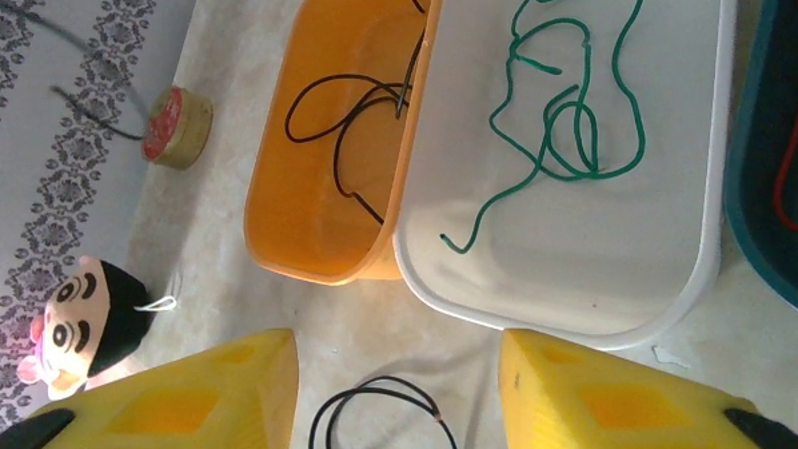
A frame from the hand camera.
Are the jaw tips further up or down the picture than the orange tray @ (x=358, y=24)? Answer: Down
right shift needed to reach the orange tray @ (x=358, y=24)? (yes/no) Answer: No
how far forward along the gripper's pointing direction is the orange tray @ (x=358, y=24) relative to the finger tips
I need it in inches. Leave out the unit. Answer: 15.5
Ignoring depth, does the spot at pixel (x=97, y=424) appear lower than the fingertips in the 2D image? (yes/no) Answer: Yes
